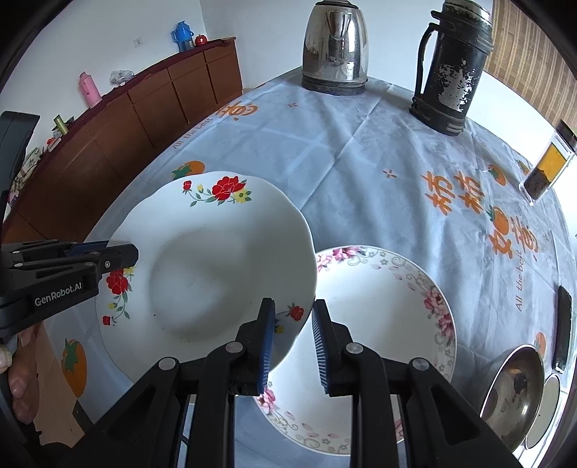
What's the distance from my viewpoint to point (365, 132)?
The range from the camera to point (365, 132) is 12.8 inches.
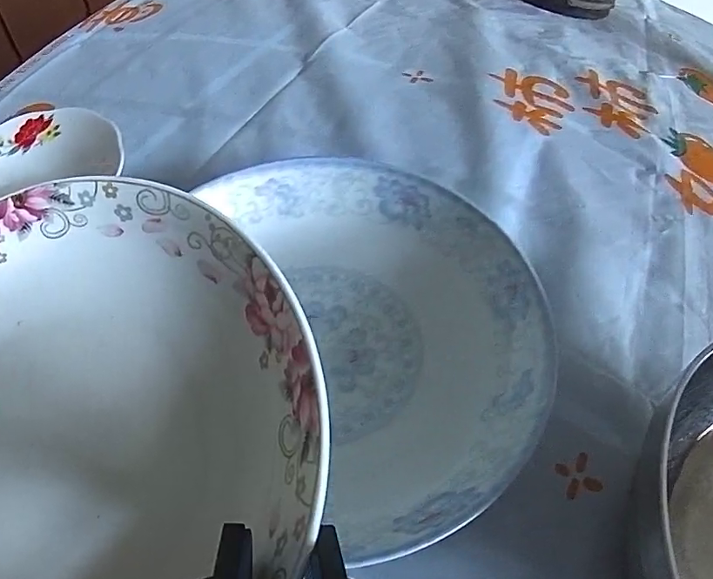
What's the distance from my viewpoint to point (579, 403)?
The range from the camera to point (579, 403) is 8.1 inches.
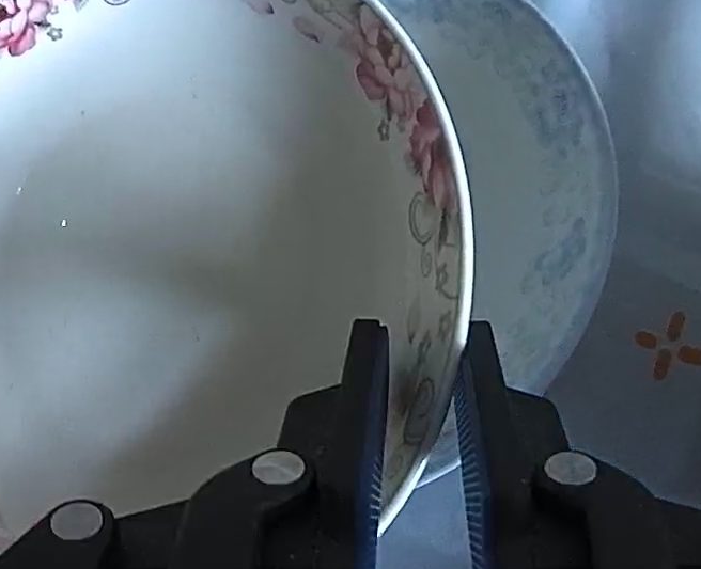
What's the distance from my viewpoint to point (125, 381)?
The range from the camera to point (125, 381) is 6.3 inches.
